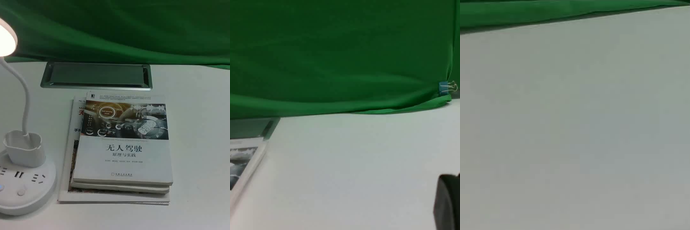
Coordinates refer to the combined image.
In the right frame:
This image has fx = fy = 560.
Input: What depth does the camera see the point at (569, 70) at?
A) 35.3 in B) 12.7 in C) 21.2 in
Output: C
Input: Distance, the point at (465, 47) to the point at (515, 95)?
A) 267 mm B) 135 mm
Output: B
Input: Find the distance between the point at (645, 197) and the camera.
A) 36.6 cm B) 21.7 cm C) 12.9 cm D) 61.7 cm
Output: A
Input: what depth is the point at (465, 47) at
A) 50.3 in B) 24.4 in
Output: B
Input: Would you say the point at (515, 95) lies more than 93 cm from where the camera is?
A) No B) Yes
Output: A
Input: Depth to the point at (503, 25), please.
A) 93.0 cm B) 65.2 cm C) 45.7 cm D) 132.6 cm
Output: B
